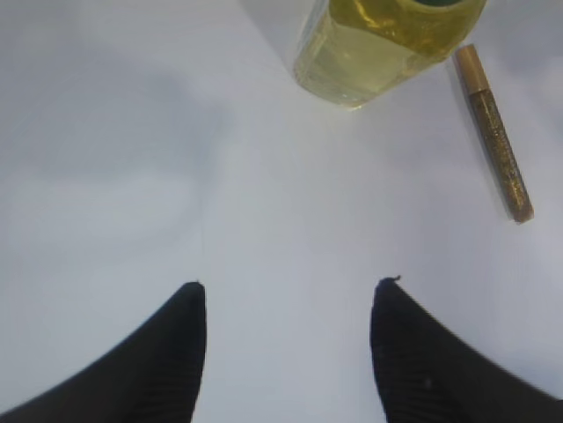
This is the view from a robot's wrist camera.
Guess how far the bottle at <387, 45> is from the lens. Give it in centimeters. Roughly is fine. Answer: Its depth is about 17 centimeters.
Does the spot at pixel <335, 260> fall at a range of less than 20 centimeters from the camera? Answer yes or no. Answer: no
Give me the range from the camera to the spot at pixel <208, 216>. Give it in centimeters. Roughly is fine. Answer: Looks like 29 centimeters.
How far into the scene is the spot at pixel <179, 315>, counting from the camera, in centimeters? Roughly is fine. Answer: 10 centimeters from the camera.
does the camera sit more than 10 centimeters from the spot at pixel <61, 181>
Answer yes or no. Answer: yes
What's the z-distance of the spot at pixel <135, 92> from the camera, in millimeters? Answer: Roughly 278 millimeters from the viewpoint.
